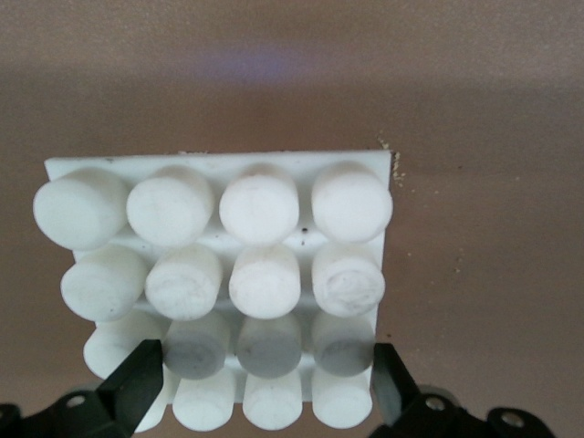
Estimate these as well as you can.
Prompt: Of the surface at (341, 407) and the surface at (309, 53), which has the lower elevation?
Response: the surface at (309, 53)

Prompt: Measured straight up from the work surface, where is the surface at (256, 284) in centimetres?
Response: 2.2cm

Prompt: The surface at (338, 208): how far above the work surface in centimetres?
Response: 2.3cm

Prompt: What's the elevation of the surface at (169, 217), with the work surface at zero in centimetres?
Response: 2.3cm

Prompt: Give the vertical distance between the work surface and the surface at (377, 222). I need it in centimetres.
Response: 2.3cm

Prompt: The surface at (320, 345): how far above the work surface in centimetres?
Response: 2.2cm

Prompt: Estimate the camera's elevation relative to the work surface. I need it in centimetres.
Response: 13.3cm

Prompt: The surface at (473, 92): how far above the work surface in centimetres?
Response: 0.0cm

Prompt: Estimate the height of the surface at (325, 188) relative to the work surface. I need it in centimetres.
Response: 1.8cm

